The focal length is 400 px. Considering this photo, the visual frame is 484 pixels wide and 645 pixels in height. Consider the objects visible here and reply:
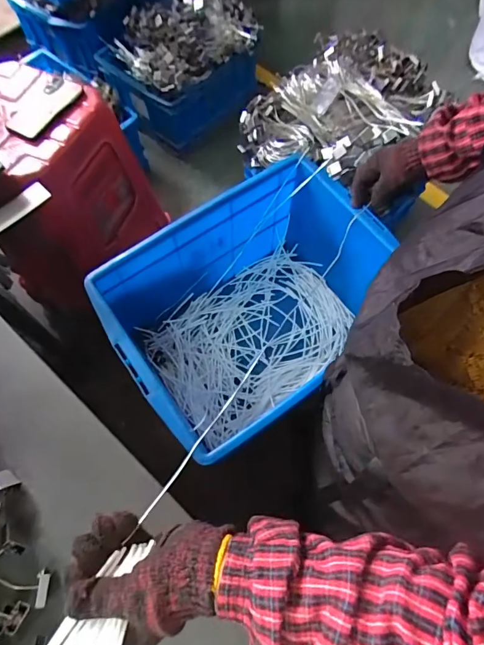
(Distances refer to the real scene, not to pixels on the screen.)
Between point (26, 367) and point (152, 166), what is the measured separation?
1.247m

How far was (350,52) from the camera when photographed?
1161 mm

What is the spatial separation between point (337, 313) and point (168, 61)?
1115mm

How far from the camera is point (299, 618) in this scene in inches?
11.13

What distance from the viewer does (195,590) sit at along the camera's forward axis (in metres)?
0.308

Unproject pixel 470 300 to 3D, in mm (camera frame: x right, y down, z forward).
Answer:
(138, -13, 240)

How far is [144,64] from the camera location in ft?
5.027

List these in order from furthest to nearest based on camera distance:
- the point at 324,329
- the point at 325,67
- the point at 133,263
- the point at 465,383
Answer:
1. the point at 325,67
2. the point at 324,329
3. the point at 133,263
4. the point at 465,383

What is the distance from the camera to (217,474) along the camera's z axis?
0.770 meters

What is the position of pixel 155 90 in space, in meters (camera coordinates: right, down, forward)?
(-0.319, -0.858, 1.471)

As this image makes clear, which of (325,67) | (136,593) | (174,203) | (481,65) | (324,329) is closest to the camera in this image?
(136,593)

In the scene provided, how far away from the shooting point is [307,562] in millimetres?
304

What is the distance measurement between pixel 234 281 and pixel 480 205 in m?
0.887

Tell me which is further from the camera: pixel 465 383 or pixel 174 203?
pixel 174 203

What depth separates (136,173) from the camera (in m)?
1.110

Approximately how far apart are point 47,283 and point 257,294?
23.53 inches

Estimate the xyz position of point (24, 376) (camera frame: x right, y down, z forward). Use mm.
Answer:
(-297, 74, 543)

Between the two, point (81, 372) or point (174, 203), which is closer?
point (81, 372)

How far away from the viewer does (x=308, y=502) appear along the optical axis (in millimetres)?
747

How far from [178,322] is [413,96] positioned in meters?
0.994

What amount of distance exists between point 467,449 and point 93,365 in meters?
1.249

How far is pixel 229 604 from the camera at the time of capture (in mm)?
302

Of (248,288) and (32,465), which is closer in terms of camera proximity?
(32,465)
